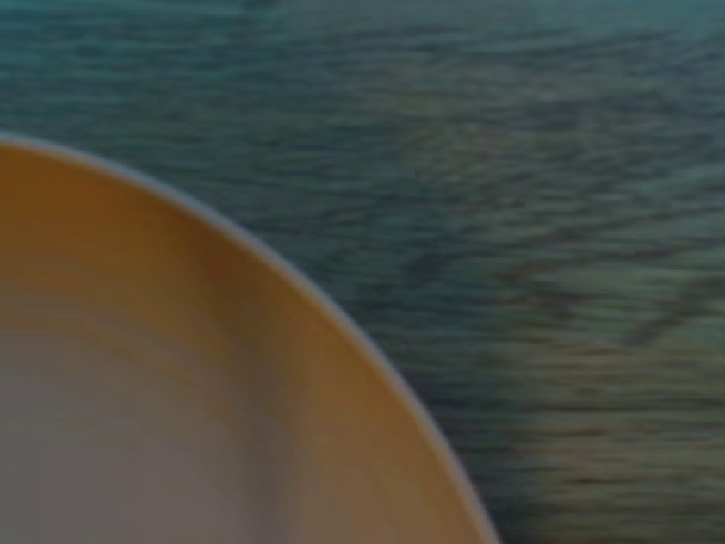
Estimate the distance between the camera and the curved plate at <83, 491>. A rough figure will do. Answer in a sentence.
Its depth is about 17 cm.

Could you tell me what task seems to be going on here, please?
No clear task can be made out; only part of a round dish on a surface is visible.

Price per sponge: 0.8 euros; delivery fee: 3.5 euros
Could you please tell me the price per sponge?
0.8 euros

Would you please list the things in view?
A round orange-brown dish and a wood-grained surface.

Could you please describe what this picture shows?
A blurry close-up shows part of a round, orange-brown dish with a pale rim, resting on a dark surface with a wood-like grain.

